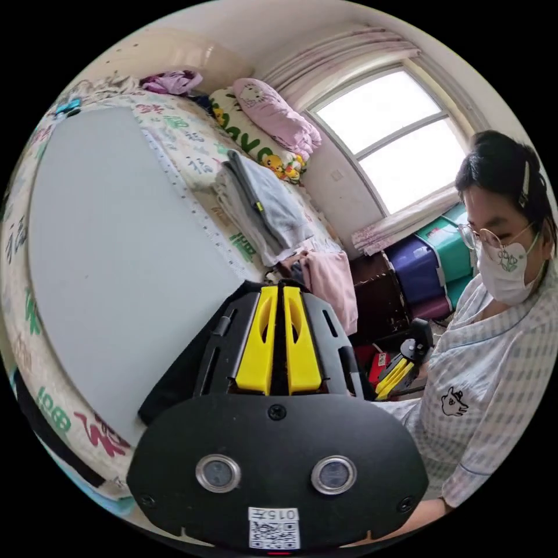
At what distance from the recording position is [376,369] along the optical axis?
0.873 m

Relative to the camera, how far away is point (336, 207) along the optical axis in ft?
4.734

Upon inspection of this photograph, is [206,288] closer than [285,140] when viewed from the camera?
Yes

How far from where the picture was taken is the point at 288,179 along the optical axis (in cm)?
108.9

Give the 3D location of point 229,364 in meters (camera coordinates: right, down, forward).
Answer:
(-0.024, 0.036, 0.066)

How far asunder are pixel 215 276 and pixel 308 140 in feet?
3.810

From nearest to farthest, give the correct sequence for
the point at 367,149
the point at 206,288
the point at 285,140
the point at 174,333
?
the point at 174,333
the point at 206,288
the point at 285,140
the point at 367,149

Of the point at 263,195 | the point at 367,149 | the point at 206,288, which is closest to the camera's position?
the point at 206,288

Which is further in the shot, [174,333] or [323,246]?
[323,246]

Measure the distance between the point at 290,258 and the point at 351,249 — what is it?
48.24 inches

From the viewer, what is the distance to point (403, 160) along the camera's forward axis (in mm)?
1062

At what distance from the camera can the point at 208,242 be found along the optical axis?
384 millimetres

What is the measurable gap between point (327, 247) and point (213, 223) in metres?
0.864

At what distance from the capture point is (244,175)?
42.9 centimetres

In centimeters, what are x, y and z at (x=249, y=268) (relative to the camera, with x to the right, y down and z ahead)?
(-9.6, -4.7, 46.4)

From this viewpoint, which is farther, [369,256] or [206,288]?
[369,256]

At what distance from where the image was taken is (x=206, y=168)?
0.489 m

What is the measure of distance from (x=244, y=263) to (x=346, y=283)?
40.7 centimetres

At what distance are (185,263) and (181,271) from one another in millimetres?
23

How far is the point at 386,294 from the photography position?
1.073 metres

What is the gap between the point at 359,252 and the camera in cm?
146.0

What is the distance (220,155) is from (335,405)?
3.002 feet

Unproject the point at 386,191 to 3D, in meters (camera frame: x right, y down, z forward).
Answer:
(1.066, -0.950, 1.302)
